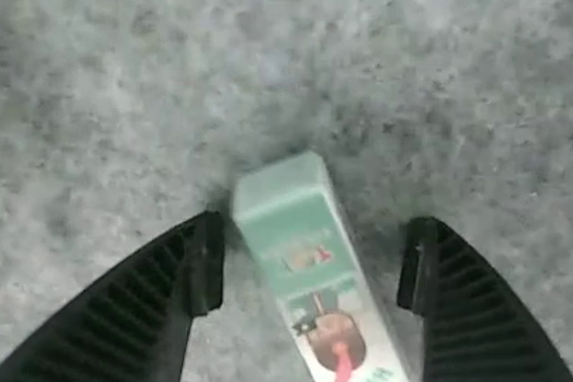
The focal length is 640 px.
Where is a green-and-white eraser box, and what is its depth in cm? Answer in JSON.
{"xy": [285, 208], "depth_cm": 9.9}
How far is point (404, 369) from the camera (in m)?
0.114
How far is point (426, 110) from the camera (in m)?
0.114
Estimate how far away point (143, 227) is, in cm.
12.1
